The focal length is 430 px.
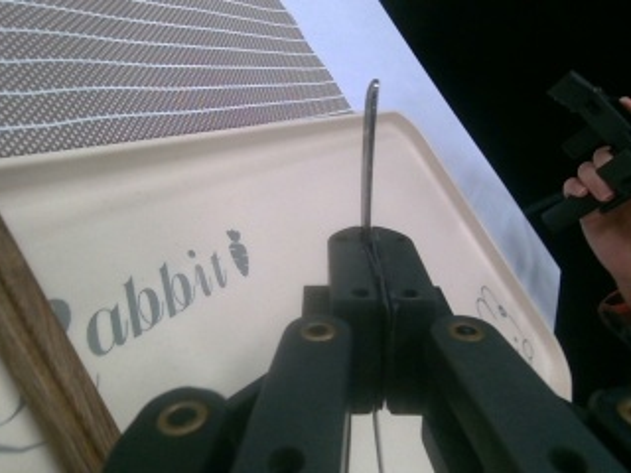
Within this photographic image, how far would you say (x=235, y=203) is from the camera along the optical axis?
184 millimetres

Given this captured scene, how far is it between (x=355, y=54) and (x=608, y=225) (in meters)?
0.287

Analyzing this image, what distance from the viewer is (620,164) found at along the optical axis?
0.943 ft

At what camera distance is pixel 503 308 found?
1.132 feet

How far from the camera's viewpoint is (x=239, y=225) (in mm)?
180

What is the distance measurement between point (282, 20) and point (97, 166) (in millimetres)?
226

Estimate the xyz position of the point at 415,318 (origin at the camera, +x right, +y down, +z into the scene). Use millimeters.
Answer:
(18, 15, 78)

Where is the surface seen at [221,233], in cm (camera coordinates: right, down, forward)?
(-3.7, -0.1, 17.1)

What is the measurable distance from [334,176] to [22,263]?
0.172 m

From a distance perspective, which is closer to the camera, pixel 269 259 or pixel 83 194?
pixel 83 194

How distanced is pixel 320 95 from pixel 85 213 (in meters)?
0.203

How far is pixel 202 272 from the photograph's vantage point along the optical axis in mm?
155

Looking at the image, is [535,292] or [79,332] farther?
[535,292]

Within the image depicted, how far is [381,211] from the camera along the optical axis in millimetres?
276

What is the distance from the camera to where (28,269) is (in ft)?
0.370

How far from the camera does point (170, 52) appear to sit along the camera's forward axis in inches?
8.13

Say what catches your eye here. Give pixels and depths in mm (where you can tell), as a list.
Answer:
- tray (204, 188): 176 mm
- spoon (371, 148)
- chopsticks (16, 316): 105 mm
